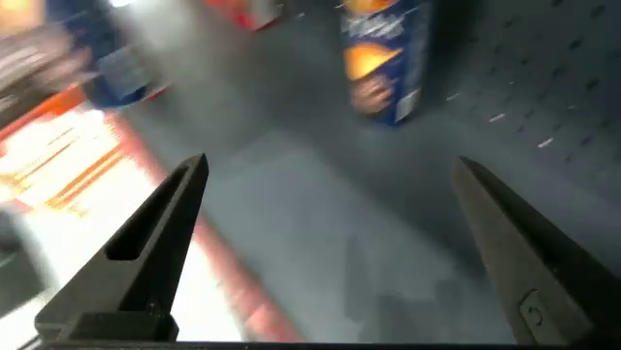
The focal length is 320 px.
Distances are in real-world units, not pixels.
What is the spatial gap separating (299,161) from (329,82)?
13.1 centimetres

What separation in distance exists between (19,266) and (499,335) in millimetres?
569

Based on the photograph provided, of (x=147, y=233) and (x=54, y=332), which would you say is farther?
(x=147, y=233)

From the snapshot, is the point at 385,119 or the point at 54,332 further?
the point at 385,119

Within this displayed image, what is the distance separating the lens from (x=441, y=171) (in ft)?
1.137

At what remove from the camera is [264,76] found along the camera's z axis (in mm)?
452

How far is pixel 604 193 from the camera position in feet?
0.992

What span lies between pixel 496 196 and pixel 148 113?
1.478ft

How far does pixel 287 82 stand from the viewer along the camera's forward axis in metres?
0.440

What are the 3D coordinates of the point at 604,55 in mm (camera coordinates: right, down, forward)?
(219, -89, 238)

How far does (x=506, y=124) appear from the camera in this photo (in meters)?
0.329

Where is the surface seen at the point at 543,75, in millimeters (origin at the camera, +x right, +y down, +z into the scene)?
(202, -86, 275)

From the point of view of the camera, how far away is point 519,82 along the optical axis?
0.962ft

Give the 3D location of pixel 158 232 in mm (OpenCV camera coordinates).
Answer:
(-39, 15, 82)

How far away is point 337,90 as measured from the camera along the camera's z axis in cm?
42.1

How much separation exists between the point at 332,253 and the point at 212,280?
0.121 metres

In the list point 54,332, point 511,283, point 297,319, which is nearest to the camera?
point 54,332

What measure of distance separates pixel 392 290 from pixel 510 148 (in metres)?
0.200

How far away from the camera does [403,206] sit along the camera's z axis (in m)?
0.332

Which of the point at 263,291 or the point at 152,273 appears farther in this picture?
the point at 263,291

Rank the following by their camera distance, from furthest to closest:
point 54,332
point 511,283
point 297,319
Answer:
point 297,319 > point 511,283 > point 54,332

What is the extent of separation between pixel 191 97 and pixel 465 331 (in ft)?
1.377

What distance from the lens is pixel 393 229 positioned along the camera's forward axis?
322mm
